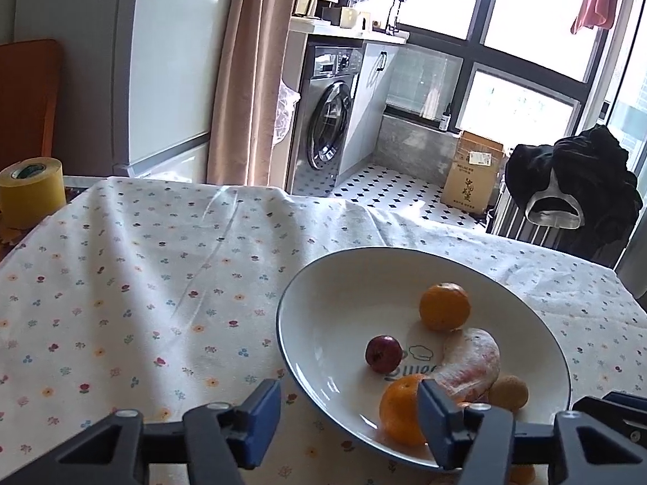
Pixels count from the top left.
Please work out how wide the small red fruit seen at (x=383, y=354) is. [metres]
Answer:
It measures about 0.025 metres.
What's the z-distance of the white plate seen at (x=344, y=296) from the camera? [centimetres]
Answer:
I'd say 31.5 centimetres.
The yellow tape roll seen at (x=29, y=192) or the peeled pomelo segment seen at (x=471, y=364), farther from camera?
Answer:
The yellow tape roll is deeper.
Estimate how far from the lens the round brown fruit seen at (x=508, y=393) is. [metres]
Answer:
The round brown fruit seen at (x=508, y=393) sits about 0.257 metres away.
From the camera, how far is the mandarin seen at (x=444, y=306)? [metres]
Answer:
The mandarin seen at (x=444, y=306) sits about 0.313 metres away.
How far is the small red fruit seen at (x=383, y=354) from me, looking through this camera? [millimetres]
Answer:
It's about 273 millimetres away.
